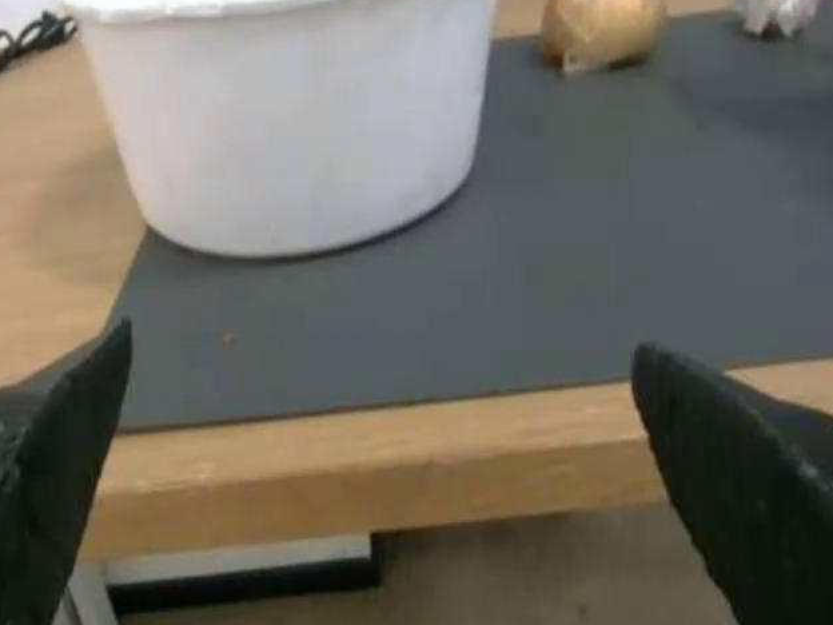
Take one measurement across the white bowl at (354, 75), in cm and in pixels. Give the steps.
Physical size ≈ 17.2 cm
Opposite edges: (110, 118), (488, 53)
Apparent size = √((488 - 110)² + (118 - 53)²) = 384 px
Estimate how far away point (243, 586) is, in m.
1.223
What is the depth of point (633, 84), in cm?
41.5
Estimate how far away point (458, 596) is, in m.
1.189
